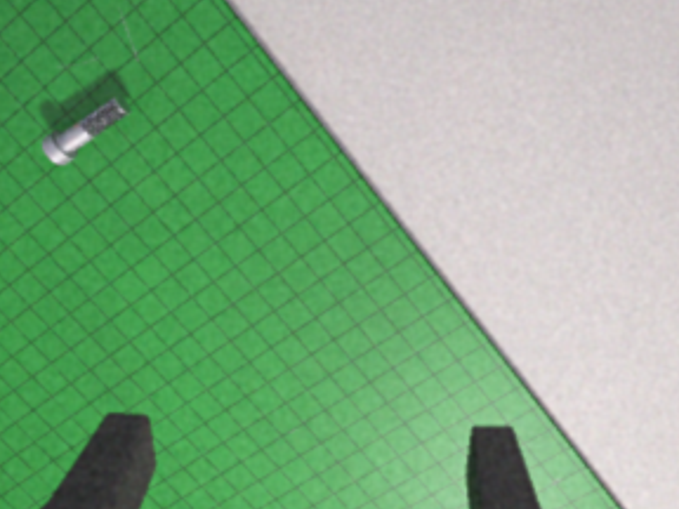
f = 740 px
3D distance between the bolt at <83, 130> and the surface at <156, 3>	4.1 cm
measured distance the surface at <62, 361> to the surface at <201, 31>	12.0 cm
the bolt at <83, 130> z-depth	21.4 cm
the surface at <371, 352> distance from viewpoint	23.5 cm
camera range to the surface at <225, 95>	21.1 cm
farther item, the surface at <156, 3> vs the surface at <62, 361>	the surface at <62, 361>
